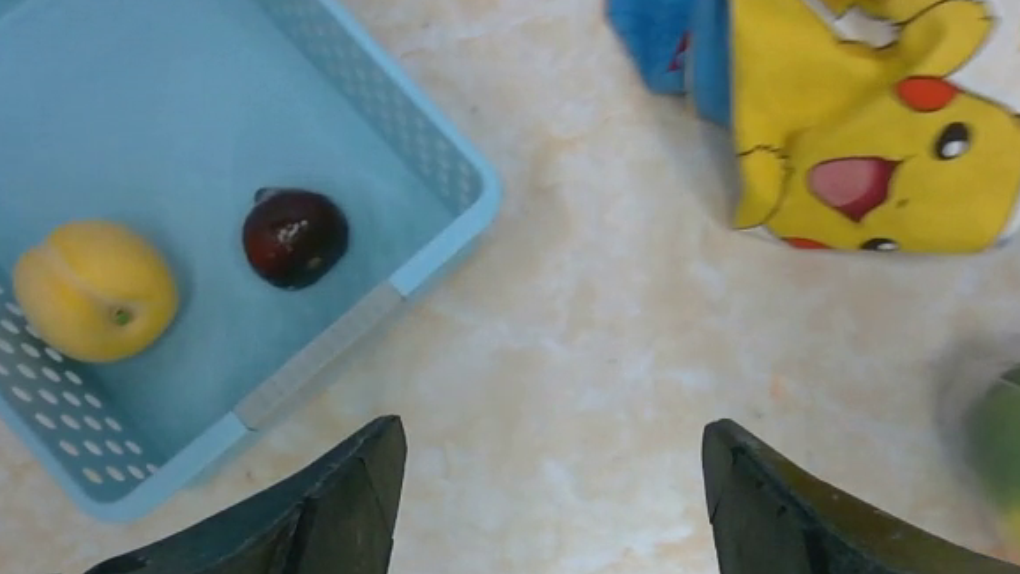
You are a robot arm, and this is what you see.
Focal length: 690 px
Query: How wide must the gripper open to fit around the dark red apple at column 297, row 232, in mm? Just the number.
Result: 49
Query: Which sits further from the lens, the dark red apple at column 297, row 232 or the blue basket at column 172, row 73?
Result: blue basket
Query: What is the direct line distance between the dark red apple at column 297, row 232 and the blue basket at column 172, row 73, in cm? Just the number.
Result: 13.8
